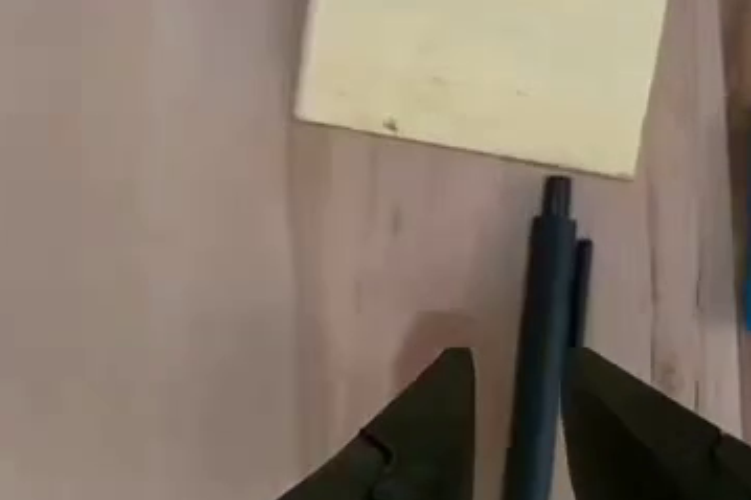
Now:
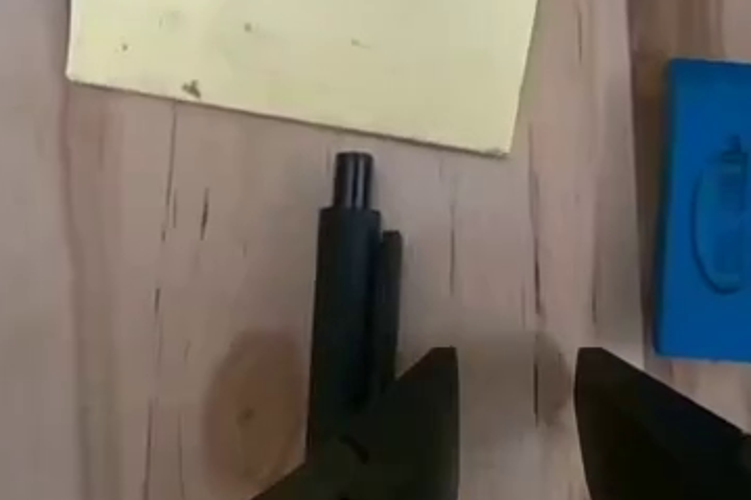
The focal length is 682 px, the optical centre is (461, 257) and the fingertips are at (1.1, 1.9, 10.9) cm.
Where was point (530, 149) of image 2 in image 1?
[648, 175]
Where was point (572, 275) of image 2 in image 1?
[681, 271]
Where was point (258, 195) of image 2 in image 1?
[439, 209]
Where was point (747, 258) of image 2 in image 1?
out of view
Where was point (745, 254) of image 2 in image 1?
out of view
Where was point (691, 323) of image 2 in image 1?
out of view
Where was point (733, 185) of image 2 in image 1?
out of view
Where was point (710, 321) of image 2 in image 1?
out of view
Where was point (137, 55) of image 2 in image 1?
[351, 100]
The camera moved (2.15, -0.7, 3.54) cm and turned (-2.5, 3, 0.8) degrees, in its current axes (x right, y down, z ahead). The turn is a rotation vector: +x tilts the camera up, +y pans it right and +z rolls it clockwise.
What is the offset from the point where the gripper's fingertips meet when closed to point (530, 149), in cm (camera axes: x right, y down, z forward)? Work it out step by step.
In image 1: (648, 175)
Lens distortion: small
With the camera's turn undone = (648, 175) rotated by (2.5, -3, -0.8) degrees = (610, 144)
Parallax in x = 610 - 530 = 80 px
Pixels from centre = 610 - 461 = 149 px
Depth = (focal length * move right - pixels from centre * move ahead) / parallax = (682 * 2.15 - 149 * 3.54) / 80 = (1466.3 - 527.46) / 80 = 938.84 / 80 = 11.7 cm
Right of the camera = (x - centre x) * depth / focal length = (530 - 461) * 11.7 / 682 = 1.2 cm
Down from the camera = (y - centre y) * depth / focal length = (149 - 257) * 11.7 / 682 = -1.9 cm
Offset = (right, down, depth) - fingertips = (1.2, -1.9, 11.7) - (1.1, 1.9, 10.9) = (0.1, -3.8, 0.8) cm
Would closing now pinch that exact spot? no
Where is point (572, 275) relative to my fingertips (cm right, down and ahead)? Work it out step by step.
In image 1: (681, 271)
Lens distortion: small
With the camera's turn undone = (681, 271) rotated by (2.5, -3, -0.8) degrees = (642, 238)
Parallax in x = 642 - 572 = 70 px
Pixels from centre = 642 - 461 = 181 px
Depth = (focal length * move right - pixels from centre * move ahead) / parallax = (682 * 2.15 - 181 * 3.54) / 70 = (1466.3 - 640.74) / 70 = 825.56 / 70 = 11.8 cm
Right of the camera = (x - centre x) * depth / focal length = (572 - 461) * 11.8 / 682 = 1.9 cm
Down from the camera = (y - centre y) * depth / focal length = (275 - 257) * 11.8 / 682 = 0.3 cm
Offset = (right, down, depth) - fingertips = (1.9, 0.3, 11.8) - (1.1, 1.9, 10.9) = (0.8, -1.6, 0.9) cm
Would closing now pinch that exact spot? maybe
